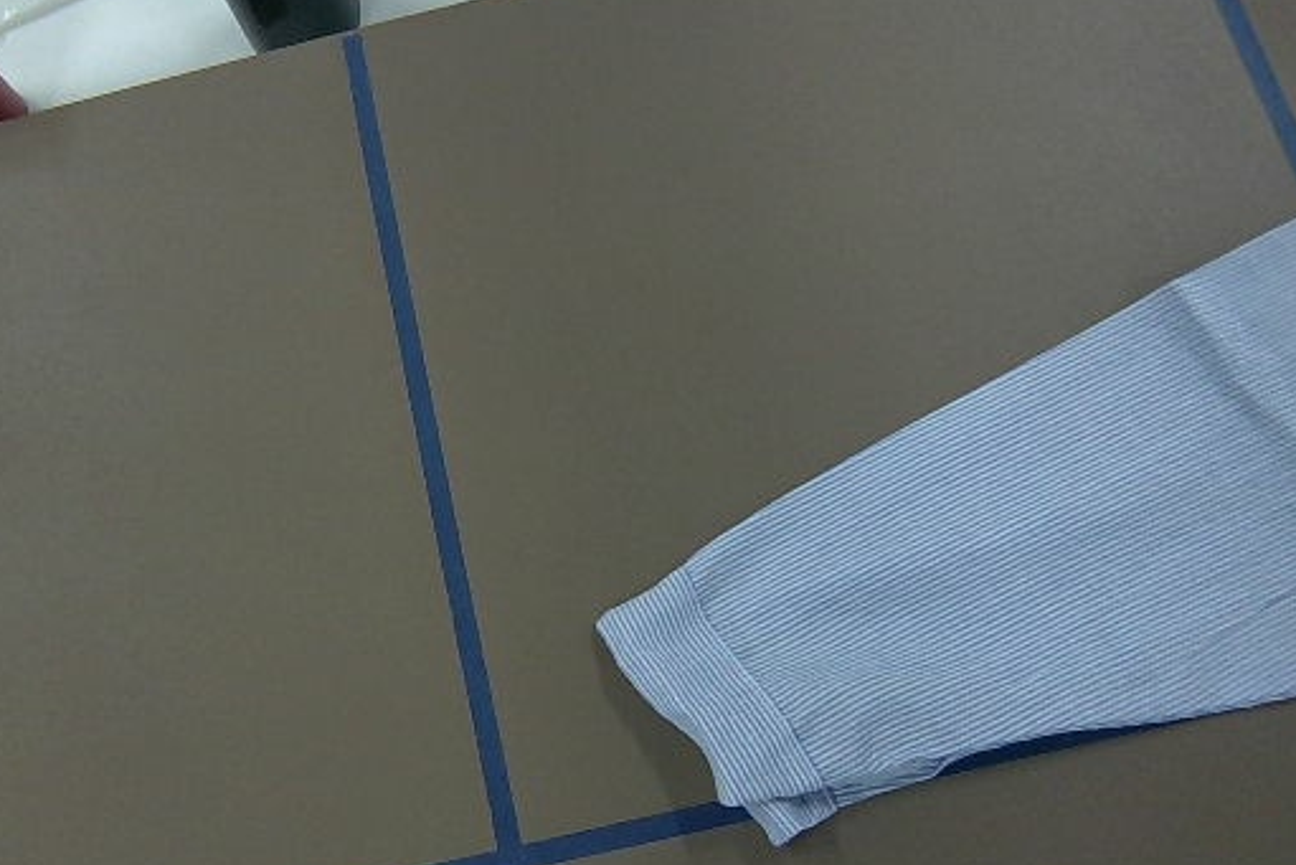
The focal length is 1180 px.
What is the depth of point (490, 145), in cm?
55.9
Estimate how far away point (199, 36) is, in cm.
71.4
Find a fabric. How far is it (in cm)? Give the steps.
Pixel: (1112, 541)
Endpoints: (970, 393), (1150, 722)
Size in pixels = sqrt((1150 - 970)^2 + (722 - 393)^2) = 375 px
True size: about 14.9 cm
Distance = focal length * true size / size in pixels = 1180 * 14.9 / 375 = 46.9 cm
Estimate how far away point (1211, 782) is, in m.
0.454
